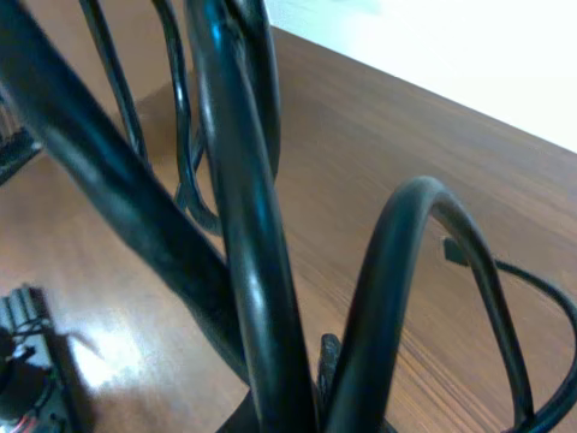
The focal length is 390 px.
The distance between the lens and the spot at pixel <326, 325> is 48.6 cm.
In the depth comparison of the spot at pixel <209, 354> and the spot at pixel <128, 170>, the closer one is the spot at pixel <128, 170>.
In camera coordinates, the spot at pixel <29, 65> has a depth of 5.3 cm.
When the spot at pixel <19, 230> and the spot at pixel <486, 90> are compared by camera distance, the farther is the spot at pixel <19, 230>.
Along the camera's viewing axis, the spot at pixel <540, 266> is 46.0 cm out.
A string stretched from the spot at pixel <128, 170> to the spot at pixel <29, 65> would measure 1.8 cm.
